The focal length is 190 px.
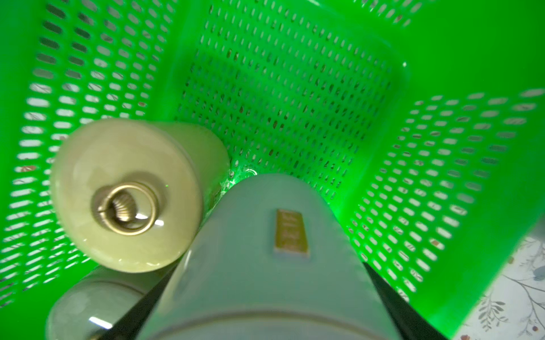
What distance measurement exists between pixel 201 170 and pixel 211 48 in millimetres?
118

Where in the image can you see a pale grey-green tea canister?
(264,206)

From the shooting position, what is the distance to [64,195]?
9.6 cm

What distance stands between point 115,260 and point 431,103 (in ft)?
0.752

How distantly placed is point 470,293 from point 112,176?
7.56 inches

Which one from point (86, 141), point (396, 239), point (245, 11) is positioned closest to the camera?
point (86, 141)

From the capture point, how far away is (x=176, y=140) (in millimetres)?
100

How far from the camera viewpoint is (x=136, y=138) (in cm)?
9.6

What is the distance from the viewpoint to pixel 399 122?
16.8 centimetres

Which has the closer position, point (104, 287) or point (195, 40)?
point (104, 287)

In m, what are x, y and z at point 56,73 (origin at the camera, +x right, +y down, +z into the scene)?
(-0.115, -0.047, 0.103)

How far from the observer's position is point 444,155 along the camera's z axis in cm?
12.7

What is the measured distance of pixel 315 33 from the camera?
6.55 inches

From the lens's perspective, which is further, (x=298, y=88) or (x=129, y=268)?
(x=298, y=88)

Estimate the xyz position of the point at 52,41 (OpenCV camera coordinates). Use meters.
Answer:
(-0.112, -0.060, 0.098)

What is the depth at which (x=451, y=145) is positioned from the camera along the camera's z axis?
0.125m

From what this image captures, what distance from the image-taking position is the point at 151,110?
6.63 inches

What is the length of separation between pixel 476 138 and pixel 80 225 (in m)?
0.225
